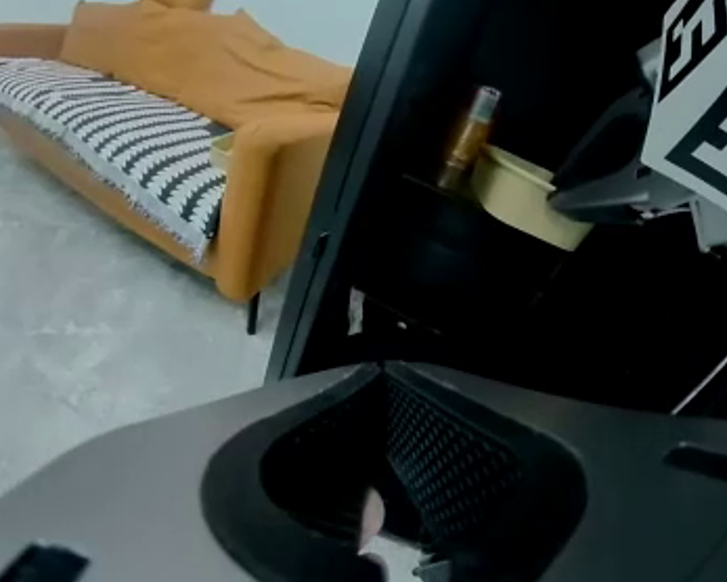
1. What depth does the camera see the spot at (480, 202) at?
Looks like 256 millimeters.
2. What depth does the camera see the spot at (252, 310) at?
Looks like 747 millimeters.
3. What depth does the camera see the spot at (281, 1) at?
Looks like 788 millimeters.
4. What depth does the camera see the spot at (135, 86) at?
Looks like 866 millimeters.
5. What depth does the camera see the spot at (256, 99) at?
Looks like 755 millimeters.
